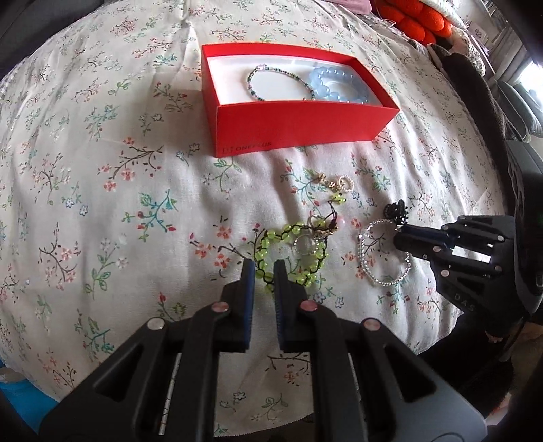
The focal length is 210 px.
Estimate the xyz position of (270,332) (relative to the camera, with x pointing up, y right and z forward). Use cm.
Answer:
(-8.1, 0.6, 12.6)

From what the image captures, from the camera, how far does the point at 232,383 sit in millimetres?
110

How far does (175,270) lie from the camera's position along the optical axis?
128 mm

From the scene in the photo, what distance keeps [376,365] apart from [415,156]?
0.902 ft

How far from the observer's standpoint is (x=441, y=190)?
21.1 centimetres

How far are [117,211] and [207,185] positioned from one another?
7.3 centimetres

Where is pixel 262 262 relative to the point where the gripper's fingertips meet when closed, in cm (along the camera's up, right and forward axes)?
(0.1, 0.0, 1.2)

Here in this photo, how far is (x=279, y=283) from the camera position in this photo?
3.73 inches

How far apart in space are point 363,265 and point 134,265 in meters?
0.176

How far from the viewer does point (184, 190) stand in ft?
0.486

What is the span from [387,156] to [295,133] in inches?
4.87

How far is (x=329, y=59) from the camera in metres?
0.180

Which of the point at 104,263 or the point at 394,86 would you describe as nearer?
the point at 104,263

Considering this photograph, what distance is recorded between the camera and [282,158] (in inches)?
6.90

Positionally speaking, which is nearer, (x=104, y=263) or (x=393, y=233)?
(x=104, y=263)

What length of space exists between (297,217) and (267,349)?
0.331 feet

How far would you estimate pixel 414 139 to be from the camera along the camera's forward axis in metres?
0.232

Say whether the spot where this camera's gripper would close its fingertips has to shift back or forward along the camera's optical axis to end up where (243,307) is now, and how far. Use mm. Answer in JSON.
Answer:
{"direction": "back", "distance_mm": 52}

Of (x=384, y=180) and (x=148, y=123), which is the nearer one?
(x=148, y=123)

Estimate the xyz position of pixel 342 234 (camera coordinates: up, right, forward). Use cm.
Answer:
(-1.6, 6.6, 16.3)

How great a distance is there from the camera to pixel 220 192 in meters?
0.156

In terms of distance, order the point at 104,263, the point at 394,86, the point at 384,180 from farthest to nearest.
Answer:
the point at 394,86 → the point at 384,180 → the point at 104,263

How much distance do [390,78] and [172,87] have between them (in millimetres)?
387

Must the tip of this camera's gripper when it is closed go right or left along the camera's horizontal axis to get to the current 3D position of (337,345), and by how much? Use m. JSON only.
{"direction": "right", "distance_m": 0.024}

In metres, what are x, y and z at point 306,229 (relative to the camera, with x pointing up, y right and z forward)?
(-0.012, 0.033, 0.157)

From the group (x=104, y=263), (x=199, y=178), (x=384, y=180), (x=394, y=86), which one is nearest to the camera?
(x=104, y=263)

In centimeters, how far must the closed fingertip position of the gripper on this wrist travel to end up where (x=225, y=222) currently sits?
4.3
